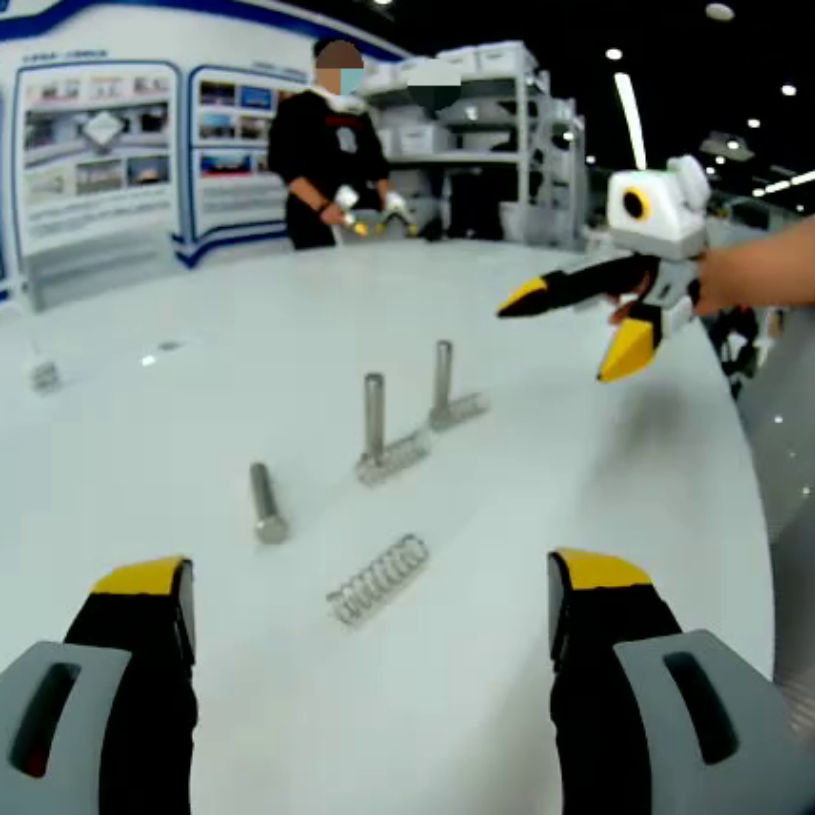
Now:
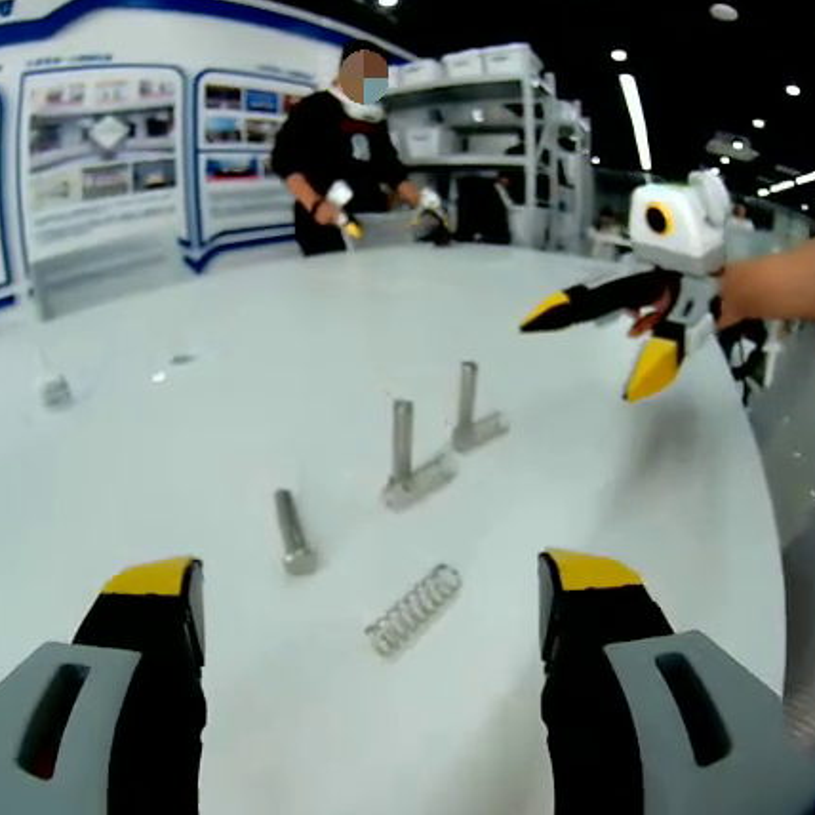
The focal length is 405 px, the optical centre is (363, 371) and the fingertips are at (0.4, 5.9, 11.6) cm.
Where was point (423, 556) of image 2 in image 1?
[393, 528]
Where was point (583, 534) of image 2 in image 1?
[564, 515]
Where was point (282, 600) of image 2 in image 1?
[254, 568]
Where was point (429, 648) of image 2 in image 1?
[395, 618]
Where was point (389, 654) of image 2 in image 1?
[351, 622]
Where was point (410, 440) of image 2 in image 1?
[382, 416]
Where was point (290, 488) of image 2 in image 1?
[265, 462]
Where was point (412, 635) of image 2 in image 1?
[375, 603]
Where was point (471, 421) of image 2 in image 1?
[447, 401]
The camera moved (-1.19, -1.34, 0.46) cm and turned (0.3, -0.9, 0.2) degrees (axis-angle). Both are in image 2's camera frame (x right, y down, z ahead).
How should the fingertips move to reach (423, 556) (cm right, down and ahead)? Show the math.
Same point in image 1: (393, 528)
Lens distortion: too large to triangulate
Depth by eye ~ 19.3 cm
Right of the camera ~ 3.1 cm
Down from the camera ~ 9.6 cm
Offset = (right, down, depth) - fingertips = (3.1, 9.6, 19.3) - (0.4, 5.9, 11.6) = (2.7, 3.7, 7.7) cm
Between the fingers? no
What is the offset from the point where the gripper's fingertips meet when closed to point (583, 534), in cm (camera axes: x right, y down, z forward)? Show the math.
Same point in image 1: (564, 515)
Lens distortion: too large to triangulate
Depth by eye ~ 19.3 cm
Right of the camera ~ 12.6 cm
Down from the camera ~ 9.3 cm
Offset = (right, down, depth) - fingertips = (12.6, 9.3, 19.3) - (0.4, 5.9, 11.6) = (12.2, 3.4, 7.7) cm
Between the fingers? no
